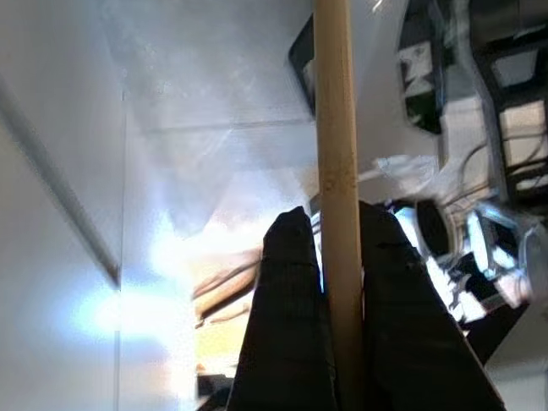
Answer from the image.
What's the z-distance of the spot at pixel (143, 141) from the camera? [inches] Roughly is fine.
47
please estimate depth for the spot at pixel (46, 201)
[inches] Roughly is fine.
20
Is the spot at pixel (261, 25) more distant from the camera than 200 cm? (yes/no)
No
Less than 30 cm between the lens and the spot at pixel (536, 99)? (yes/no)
No
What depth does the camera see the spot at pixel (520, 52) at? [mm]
729
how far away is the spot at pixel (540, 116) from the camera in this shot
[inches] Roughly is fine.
31
